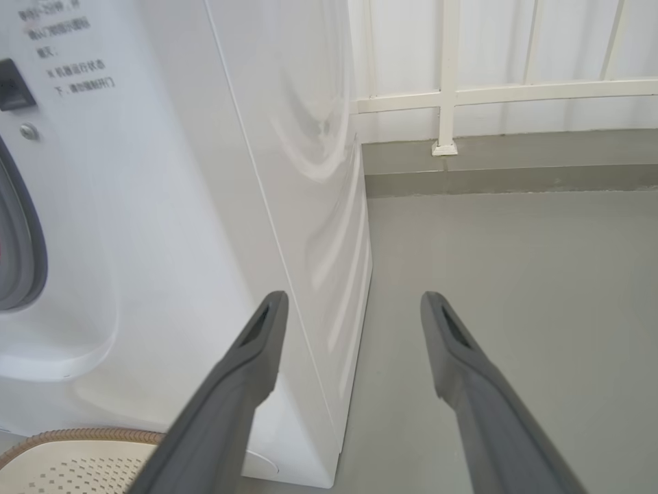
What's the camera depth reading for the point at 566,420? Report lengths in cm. 40.3 cm.
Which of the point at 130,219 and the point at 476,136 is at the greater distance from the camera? The point at 476,136.
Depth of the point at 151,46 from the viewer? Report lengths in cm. 11.6 cm.
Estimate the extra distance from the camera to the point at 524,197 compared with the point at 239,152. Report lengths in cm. 65.8 cm.
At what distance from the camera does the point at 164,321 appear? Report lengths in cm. 21.1 cm.
